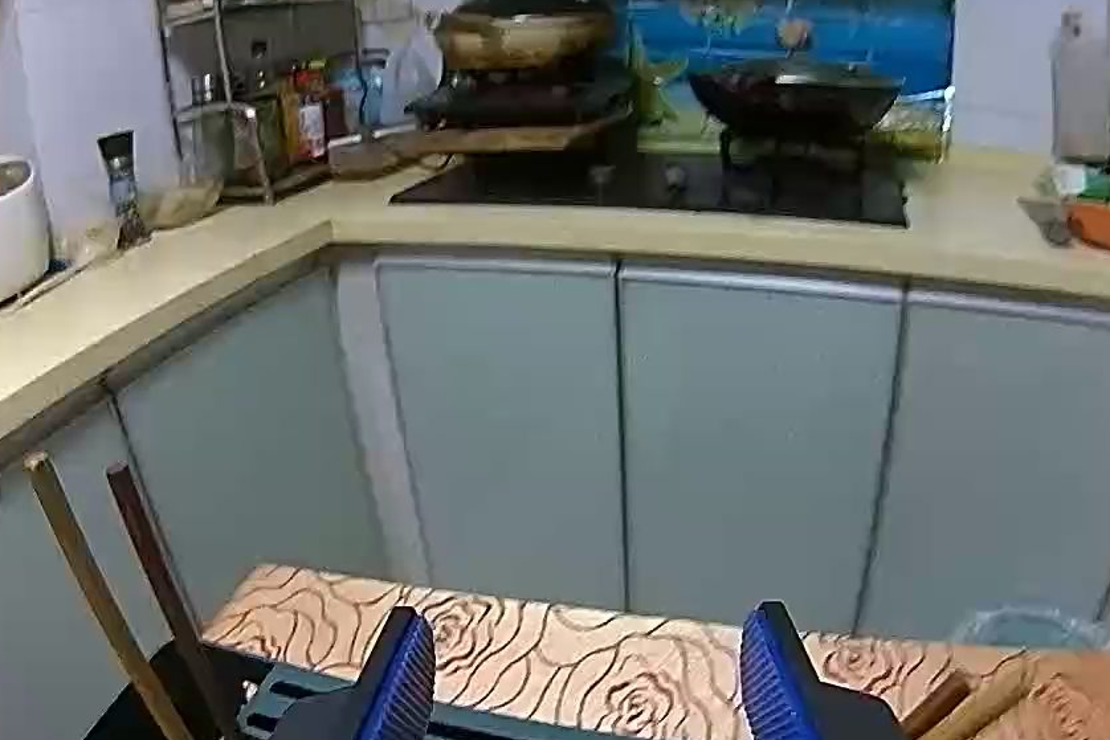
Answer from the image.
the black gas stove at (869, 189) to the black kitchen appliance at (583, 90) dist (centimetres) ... 44.7
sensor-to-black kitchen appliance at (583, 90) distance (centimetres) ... 113.9
